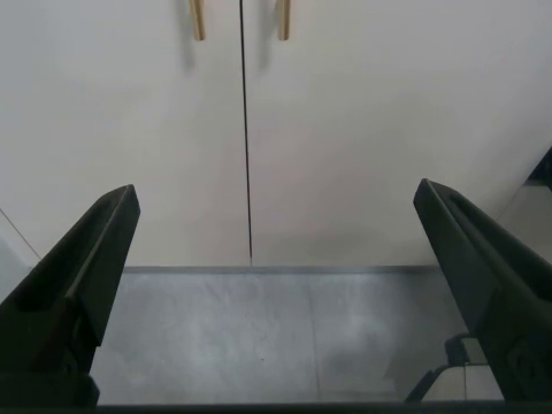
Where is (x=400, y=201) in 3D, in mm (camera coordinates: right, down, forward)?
(192, -8, 589)

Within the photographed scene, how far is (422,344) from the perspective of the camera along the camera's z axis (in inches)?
29.73

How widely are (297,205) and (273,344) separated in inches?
12.66

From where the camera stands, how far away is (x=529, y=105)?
0.461 m

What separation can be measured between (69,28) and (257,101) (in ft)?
0.666

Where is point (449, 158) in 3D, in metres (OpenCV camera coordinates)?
(0.234, -0.066, 0.520)

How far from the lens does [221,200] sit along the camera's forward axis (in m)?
0.559

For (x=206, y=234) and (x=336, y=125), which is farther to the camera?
(x=206, y=234)

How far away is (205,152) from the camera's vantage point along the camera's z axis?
48.3cm

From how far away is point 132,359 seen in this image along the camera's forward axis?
696mm

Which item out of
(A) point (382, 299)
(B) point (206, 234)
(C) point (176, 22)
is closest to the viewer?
(C) point (176, 22)

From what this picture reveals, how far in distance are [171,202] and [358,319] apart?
464 millimetres

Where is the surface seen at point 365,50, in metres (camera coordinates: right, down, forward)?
(0.091, -0.161, 0.391)

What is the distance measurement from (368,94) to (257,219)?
261 millimetres

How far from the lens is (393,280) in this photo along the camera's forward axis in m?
0.846

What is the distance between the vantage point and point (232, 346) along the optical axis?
0.730 meters

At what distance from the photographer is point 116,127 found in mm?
442

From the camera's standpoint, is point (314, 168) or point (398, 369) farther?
point (398, 369)

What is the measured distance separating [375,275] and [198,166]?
0.522 m

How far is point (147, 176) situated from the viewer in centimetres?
51.0

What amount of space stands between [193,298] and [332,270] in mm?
313

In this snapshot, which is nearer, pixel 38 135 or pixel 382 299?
pixel 38 135

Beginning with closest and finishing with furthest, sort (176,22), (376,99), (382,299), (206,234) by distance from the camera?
(176,22) → (376,99) → (206,234) → (382,299)
